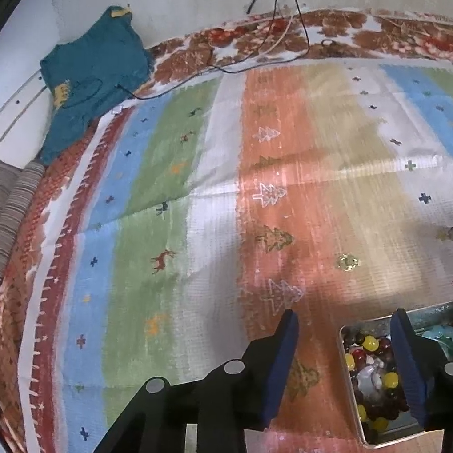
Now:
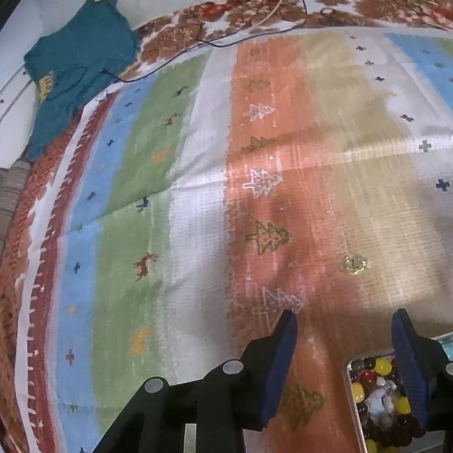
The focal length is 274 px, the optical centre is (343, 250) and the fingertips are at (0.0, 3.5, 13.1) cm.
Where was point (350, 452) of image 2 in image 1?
[343, 426]
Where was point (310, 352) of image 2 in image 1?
[308, 334]
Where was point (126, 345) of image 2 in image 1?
[140, 328]
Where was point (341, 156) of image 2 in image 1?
[337, 174]
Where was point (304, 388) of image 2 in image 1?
[302, 364]
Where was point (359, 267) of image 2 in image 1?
[351, 264]
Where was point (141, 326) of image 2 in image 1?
[156, 311]
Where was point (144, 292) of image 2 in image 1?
[161, 283]
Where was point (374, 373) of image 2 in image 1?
[364, 350]
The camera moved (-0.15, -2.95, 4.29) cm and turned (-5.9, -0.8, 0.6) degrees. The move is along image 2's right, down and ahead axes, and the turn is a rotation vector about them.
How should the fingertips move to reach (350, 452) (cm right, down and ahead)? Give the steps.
Same point in image 1: (343, 426)
Lens distortion: too large to triangulate
Depth ≈ 17.1 cm
Right of the camera ≈ 0.5 cm
Down from the camera ≈ 15.7 cm
Offset = (right, down, depth) - fingertips = (0.5, 15.7, 17.1) - (0.0, 3.5, 13.1) = (0.5, 12.2, 4.0) cm
Would the fingertips close on that exact spot? no
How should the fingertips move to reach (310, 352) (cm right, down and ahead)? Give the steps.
Same point in image 1: (308, 334)
Lens distortion: small
With the camera's turn undone = (308, 334) rotated by (5.9, 0.8, -0.6) degrees = (313, 304)
Disparity in y = 304 - 352 = -48 px
Pixels from centre = 304 - 250 = 54 px
Depth = (focal length × move down - pixels from centre × move ahead) / disparity = (274 × (-2.95) - 54 × 4.29) / (-48) = (-808.3 - 231.66) / (-48) = -1039.96 / (-48) = 21.7 cm
Right of the camera ≈ -2.8 cm
Down from the camera ≈ 8.5 cm
Offset = (right, down, depth) - fingertips = (-2.8, 8.5, 21.7) - (0.0, 3.5, 13.1) = (-2.8, 5.0, 8.6) cm
Would the fingertips close on that exact spot? no
